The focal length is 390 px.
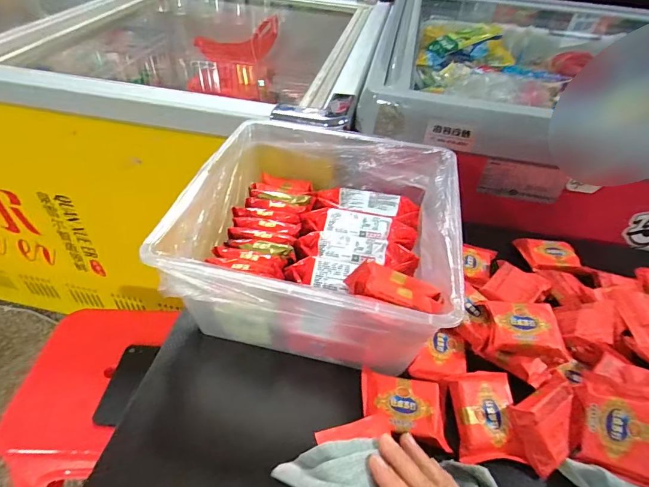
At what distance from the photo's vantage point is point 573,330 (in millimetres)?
450

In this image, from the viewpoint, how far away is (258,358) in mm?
466

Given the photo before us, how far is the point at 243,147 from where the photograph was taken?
1.773ft

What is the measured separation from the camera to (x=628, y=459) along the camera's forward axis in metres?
0.351

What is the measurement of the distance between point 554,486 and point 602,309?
0.201 meters

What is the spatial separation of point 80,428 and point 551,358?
720mm

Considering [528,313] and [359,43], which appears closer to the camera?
[528,313]

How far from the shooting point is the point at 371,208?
553mm

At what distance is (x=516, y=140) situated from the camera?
2.532ft

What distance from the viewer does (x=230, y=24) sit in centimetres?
184.7

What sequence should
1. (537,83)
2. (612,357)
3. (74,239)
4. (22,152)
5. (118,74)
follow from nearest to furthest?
(612,357) → (537,83) → (22,152) → (74,239) → (118,74)

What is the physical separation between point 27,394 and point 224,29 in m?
1.737

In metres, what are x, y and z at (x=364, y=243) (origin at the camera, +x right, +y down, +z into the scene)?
(0.050, 0.000, 0.495)

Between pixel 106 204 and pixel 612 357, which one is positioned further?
pixel 106 204

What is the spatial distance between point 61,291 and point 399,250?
1129 millimetres

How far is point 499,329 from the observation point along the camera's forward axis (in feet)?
1.414

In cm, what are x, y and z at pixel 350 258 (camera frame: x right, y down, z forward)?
(3.2, 1.8, 48.2)

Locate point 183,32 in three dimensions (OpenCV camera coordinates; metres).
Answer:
(-0.460, -0.689, 1.285)

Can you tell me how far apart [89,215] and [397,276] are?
731 millimetres

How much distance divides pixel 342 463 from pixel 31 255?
998 millimetres

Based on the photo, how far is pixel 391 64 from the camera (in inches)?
24.85

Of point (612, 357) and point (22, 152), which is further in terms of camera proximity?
point (22, 152)

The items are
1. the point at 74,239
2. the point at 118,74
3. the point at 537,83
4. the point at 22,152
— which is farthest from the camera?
the point at 118,74
